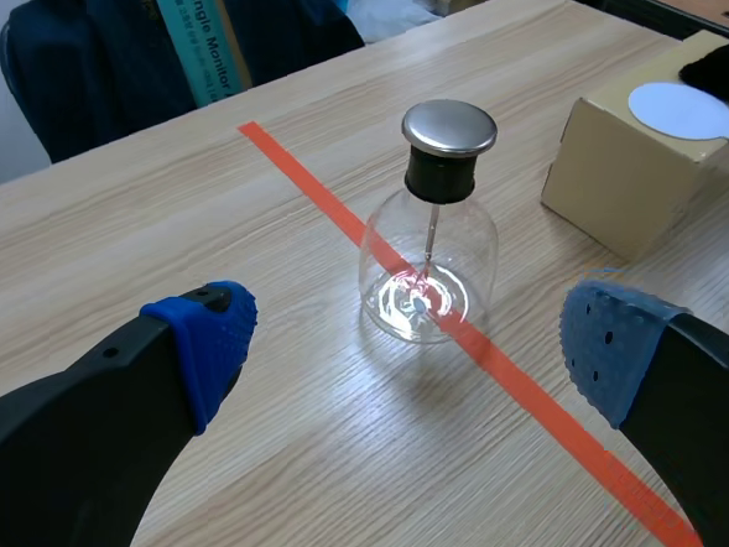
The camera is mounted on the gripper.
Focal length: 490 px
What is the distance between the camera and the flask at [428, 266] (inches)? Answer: I'd say 11.5 in.
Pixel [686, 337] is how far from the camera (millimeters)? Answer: Estimated at 79 mm.
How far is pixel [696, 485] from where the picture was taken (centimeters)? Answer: It's 8.1 cm away.
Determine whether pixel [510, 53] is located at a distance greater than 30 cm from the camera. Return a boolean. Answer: True
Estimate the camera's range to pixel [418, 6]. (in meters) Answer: It's about 2.156 m away.
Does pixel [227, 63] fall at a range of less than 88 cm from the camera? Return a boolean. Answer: True
